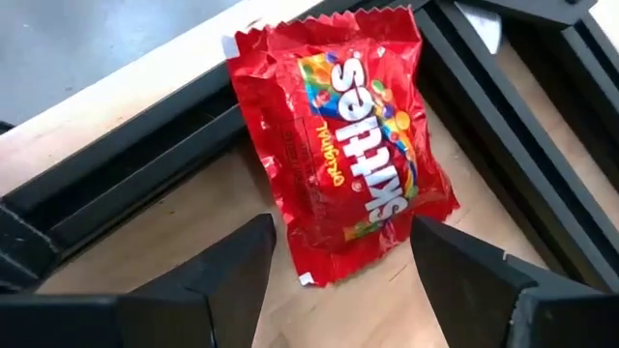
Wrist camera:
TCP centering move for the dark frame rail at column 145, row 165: 59 millimeters left, 27 millimeters up
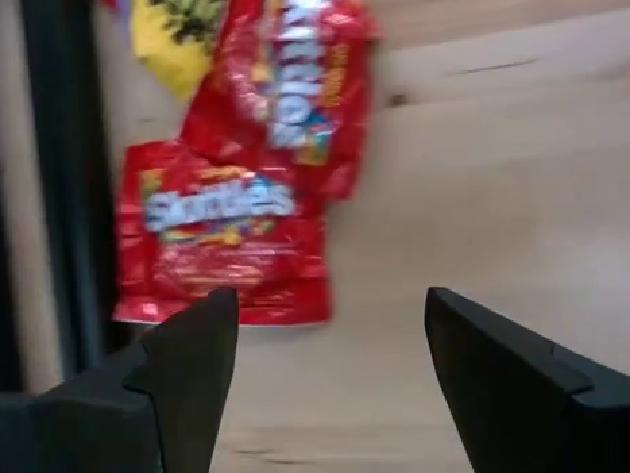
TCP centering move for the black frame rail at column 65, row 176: 99 millimeters left, 19 millimeters up
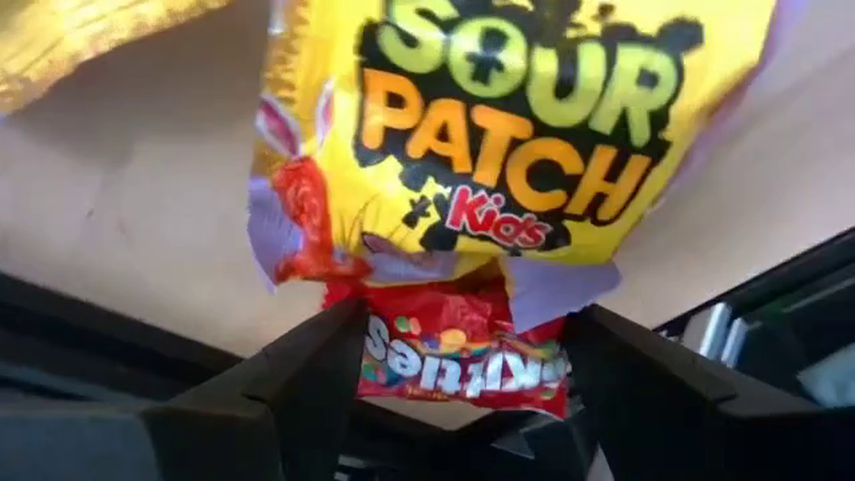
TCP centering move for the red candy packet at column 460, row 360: 3 millimeters left, 3 millimeters down
